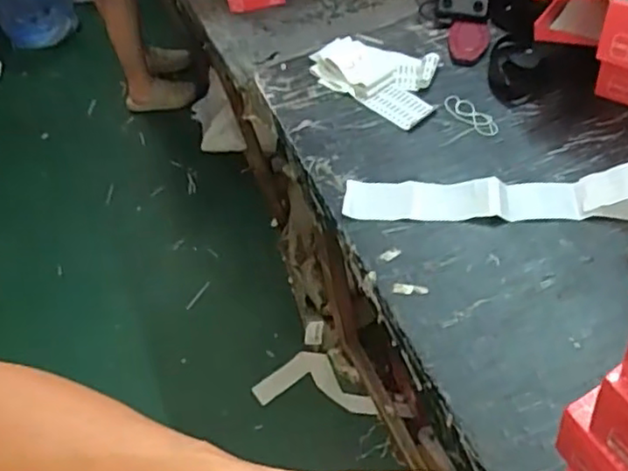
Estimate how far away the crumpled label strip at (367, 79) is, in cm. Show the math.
Endpoints: (310, 57), (433, 80)
Actual size ≈ 22.6 cm
Size in pixels = sqrt((433 - 310)^2 + (80 - 57)^2) = 125 px
Focal length ≈ 650 px
Depth = focal length * actual size / size in pixels = 650 * 22.6 / 125 = 117.5 cm
